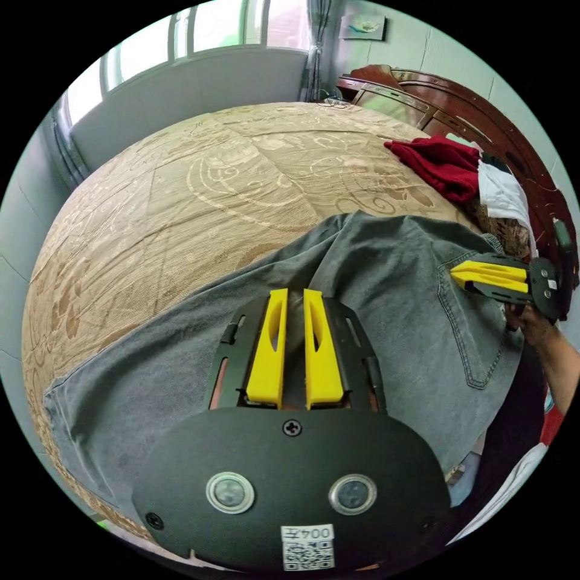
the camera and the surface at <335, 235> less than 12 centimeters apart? no
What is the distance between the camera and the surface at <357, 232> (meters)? About 0.176 meters from the camera.
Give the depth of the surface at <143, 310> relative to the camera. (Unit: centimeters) Maybe 16.3 centimeters.
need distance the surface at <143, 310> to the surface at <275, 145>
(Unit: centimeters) Straight line: 47.0 centimeters.
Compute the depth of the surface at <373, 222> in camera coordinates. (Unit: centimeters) Roughly 18.6 centimeters from the viewpoint.
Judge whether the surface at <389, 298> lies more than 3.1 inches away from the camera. yes
